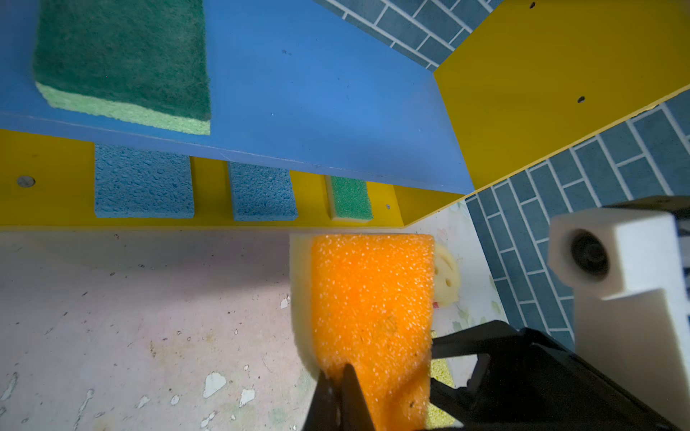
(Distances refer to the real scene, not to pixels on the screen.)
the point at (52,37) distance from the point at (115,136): 1.6 in.
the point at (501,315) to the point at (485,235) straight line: 8.1 in.
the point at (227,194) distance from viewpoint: 11.4 in.
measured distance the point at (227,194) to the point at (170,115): 6.3 in.
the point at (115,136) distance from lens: 5.2 in.
